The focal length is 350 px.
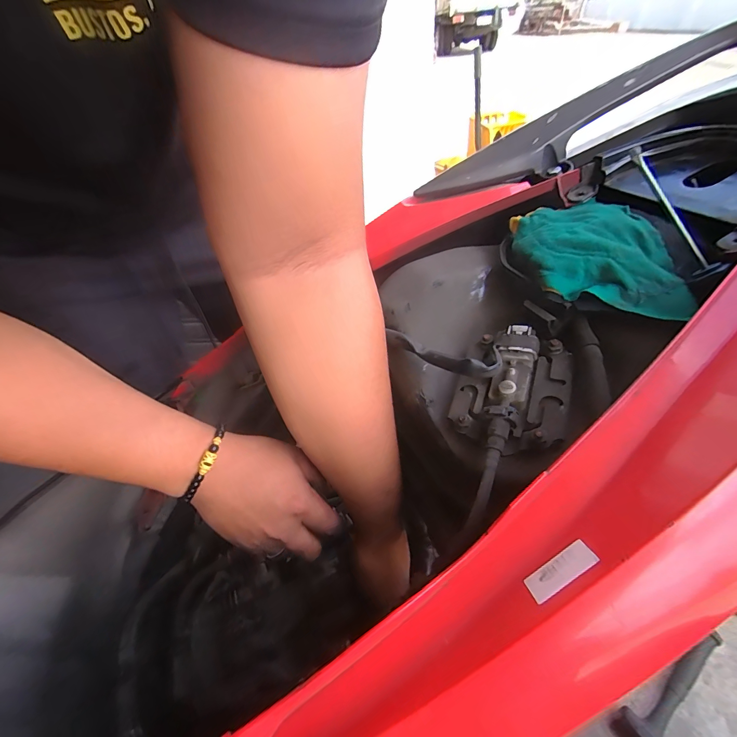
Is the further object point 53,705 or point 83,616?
point 83,616

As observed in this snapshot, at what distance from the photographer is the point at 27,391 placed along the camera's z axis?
23.1cm

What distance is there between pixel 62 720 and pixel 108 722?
5.2 centimetres

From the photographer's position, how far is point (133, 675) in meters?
0.402

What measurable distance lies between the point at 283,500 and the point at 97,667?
12.95 inches

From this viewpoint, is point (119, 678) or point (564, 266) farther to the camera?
point (119, 678)

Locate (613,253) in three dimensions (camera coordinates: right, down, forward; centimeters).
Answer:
(17.8, -8.4, 25.8)

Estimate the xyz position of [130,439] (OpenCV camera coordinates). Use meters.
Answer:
(-0.172, 0.051, 0.254)

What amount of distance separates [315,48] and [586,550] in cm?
25.1

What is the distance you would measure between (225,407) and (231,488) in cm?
18.4

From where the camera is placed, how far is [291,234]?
20.0cm

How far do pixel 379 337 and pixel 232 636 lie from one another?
0.375m

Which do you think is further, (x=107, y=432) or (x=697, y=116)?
(x=697, y=116)

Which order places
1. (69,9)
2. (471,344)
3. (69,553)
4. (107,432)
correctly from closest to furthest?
(69,9), (107,432), (471,344), (69,553)

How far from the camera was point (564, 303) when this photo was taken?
0.261 m

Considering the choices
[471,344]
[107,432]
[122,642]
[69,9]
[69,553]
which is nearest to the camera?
[69,9]

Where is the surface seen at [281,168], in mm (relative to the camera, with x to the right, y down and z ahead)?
(-43, -99, 175)

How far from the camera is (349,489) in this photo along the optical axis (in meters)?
0.292

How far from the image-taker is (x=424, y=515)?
311mm

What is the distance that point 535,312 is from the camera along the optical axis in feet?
0.895

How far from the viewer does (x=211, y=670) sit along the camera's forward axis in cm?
37.5

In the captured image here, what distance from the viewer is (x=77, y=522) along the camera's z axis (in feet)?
1.230

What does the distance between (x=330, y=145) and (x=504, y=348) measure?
0.598 ft
